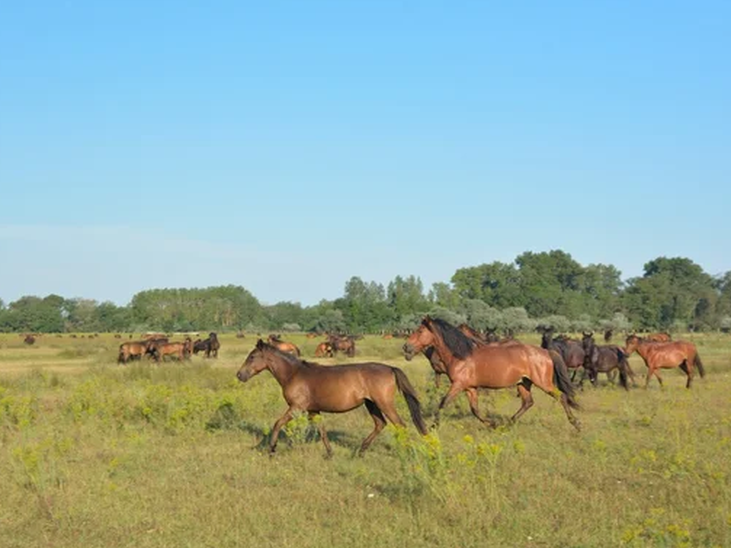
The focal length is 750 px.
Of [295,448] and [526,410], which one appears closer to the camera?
[295,448]

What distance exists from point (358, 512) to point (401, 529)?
2.21 feet

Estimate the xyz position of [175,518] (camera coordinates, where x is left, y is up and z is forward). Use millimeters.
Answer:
(1939, -2489, 7582)

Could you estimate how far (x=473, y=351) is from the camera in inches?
533

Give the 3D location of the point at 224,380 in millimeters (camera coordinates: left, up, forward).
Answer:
(4121, -3105, 21795)

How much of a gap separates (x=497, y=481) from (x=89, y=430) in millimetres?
7304

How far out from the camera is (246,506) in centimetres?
788

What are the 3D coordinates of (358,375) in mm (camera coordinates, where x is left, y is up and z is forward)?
(106, -1466, 10781)

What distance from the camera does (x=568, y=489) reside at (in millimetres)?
8463

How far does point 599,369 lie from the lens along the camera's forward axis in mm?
21521

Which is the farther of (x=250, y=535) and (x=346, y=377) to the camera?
(x=346, y=377)

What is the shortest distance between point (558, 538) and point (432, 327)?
7068 millimetres

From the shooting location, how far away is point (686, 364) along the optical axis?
21560mm

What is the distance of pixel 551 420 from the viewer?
1399cm

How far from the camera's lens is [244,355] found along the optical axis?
4229 centimetres

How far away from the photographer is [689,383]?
20644 millimetres

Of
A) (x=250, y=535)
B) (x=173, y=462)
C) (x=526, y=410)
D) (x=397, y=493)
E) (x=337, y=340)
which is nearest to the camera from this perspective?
(x=250, y=535)

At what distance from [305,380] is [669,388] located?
13382mm

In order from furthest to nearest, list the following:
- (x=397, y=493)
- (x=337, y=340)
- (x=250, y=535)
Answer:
1. (x=337, y=340)
2. (x=397, y=493)
3. (x=250, y=535)

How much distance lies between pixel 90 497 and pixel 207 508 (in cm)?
138

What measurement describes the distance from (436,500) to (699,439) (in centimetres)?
583

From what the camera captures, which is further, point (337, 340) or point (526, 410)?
point (337, 340)

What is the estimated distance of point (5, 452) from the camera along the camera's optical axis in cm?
1079
